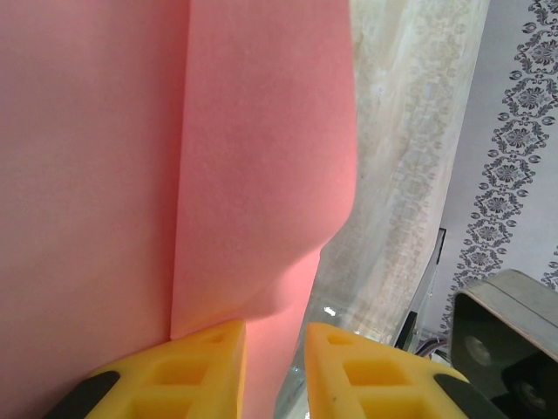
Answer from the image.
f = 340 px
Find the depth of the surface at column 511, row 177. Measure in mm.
551 millimeters.

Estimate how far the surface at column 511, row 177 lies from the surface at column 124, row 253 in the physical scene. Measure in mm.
643 millimeters.

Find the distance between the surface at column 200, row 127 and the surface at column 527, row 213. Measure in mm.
659 millimeters.

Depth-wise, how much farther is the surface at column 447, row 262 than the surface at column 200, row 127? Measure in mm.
617 millimeters.

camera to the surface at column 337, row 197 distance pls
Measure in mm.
98 millimeters.

